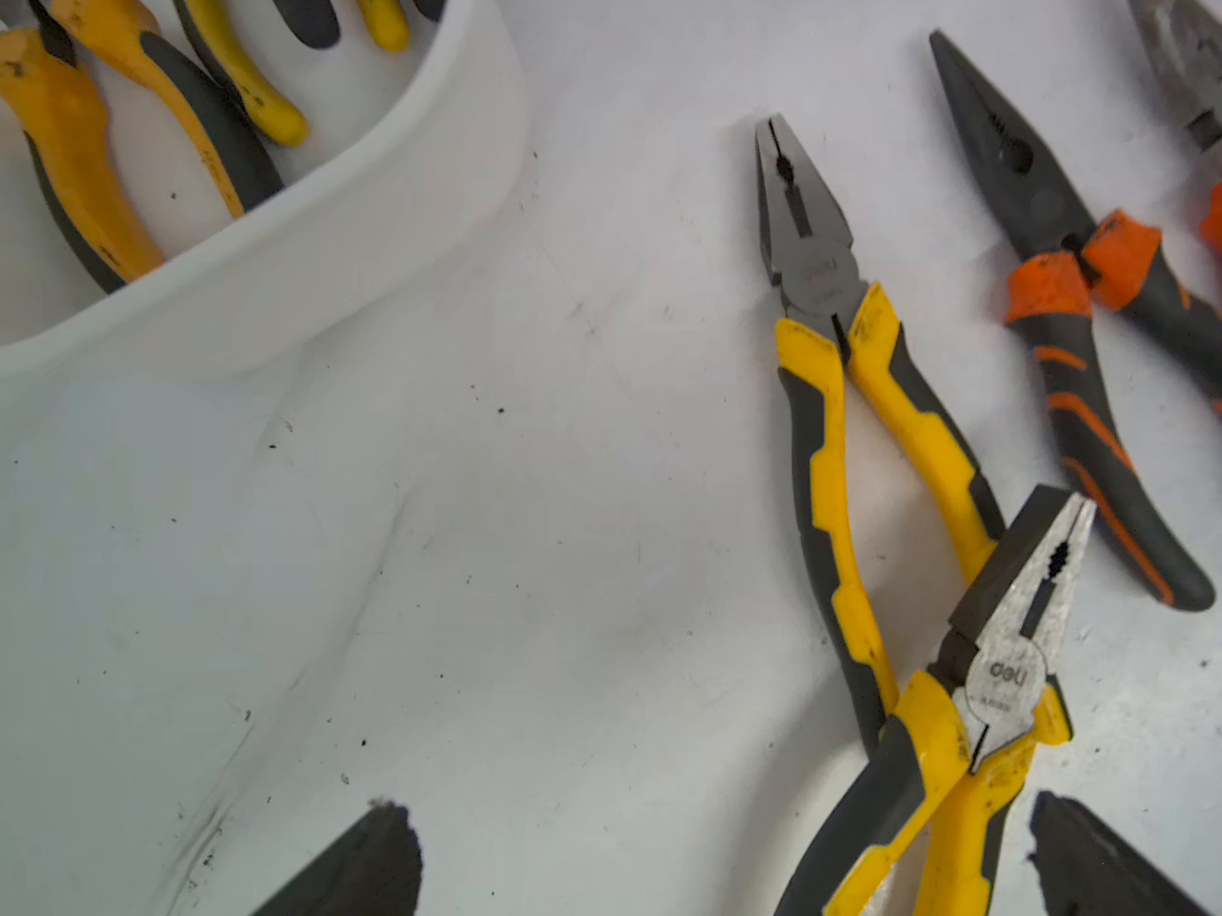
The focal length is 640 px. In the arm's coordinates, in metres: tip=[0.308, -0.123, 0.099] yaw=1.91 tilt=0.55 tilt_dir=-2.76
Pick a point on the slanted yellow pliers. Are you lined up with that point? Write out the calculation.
Slanted yellow pliers: at (945, 783)
Going straight down, the gripper lands at: (715, 683)
Gap right in the image ≈ 0.052 m
Gap up in the image ≈ -0.013 m
Image right, in the arm's axes = (cos(yaw), sin(yaw)) = (cos(1.91), sin(1.91)) = (-0.333, 0.943)
Image up, in the arm's axes = (-sin(yaw), cos(yaw)) = (-0.943, -0.333)
Move = gap right × image right + gap up × image up = 0.052 × (-0.333, 0.943) + (-0.013) × (-0.943, -0.333) = (-0.005, 0.053) m
New position = tip + move = (0.308, -0.123) + (-0.005, 0.053) = (0.303, -0.070) m
Distance to move = √((-0.005)² + 0.053²) = 0.053 m
Lined up (within 0.02 m)? 0.053 ≥ 0.02, so no
